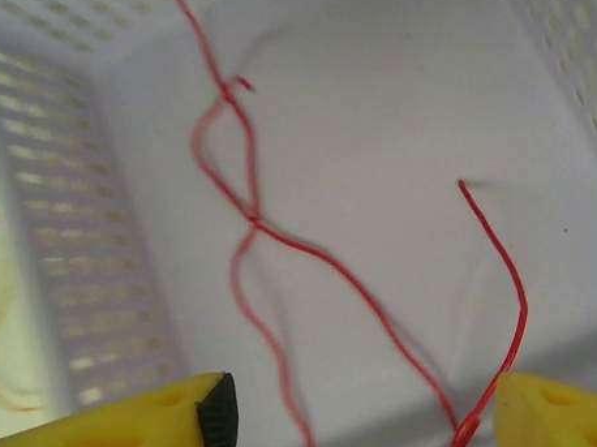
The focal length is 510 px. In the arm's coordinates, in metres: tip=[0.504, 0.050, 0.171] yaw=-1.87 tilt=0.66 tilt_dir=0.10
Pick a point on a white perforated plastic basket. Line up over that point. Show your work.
White perforated plastic basket: at (382, 13)
Going straight down, the gripper lands at: (460, 327)
Gap right in the picture ≈ -0.034 m
Gap up in the picture ≈ 0.162 m
Picture right, in the arm's axes = (cos(yaw), sin(yaw)) = (cos(-1.87), sin(-1.87)) = (-0.295, -0.956)
Picture up, in the arm's axes = (-sin(yaw), cos(yaw)) = (0.956, -0.295)
Move = gap right × picture right + gap up × picture up = -0.034 × (-0.295, -0.956) + 0.162 × (0.956, -0.295) = (0.165, -0.015) m
New position = tip + move = (0.504, 0.050) + (0.165, -0.015) = (0.669, 0.035) m
Distance to move = √(0.165² + (-0.015)²) = 0.166 m
Already lined up (within 0.02 m)? 0.166 ≥ 0.02, so no
